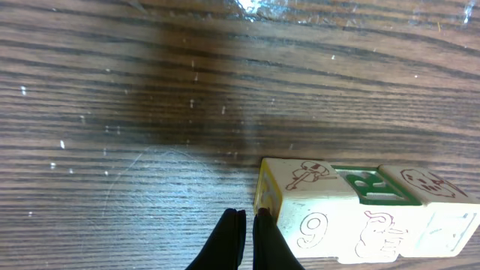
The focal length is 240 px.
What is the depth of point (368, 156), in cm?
11.9
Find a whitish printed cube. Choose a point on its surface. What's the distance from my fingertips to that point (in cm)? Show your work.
Where the fingertips would meet: at (238, 221), depth ~ 9.5 cm
Whitish printed cube: at (452, 205), depth ~ 9.4 cm
Ahead = object depth - fingertip depth = 9.4 - 9.5 = -0.1 cm
Right of the fingertips ~ 8.4 cm
Down from the fingertips ~ -0.6 cm
Straight-line distance = sqrt(ahead**2 + right**2 + down**2) = sqrt((-0.1)**2 + 8.4**2 + (-0.6)**2) = 8.4 cm
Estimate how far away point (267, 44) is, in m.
0.09
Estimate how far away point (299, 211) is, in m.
0.09
